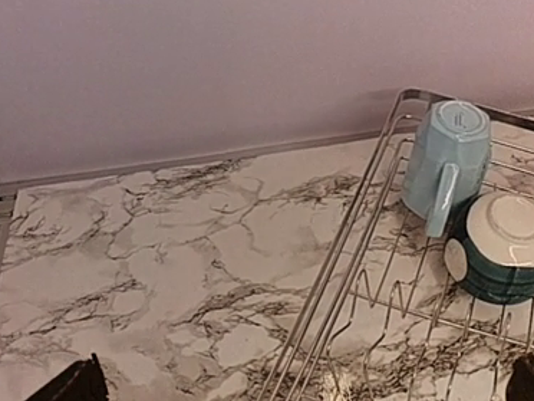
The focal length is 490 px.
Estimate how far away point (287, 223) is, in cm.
52.0
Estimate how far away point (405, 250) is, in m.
0.49
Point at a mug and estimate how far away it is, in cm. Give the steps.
Pixel: (450, 160)
Edges: (429, 234), (464, 102)
Size in pixels = √((464 - 429)² + (234 - 102)²) = 137 px
Real size ≈ 13.0 cm
Depth = focal length · real size / size in pixels = 490 · 13.0 / 137 = 46.5 cm
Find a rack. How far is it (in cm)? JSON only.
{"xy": [385, 383], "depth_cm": 38.6}
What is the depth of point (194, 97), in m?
0.56
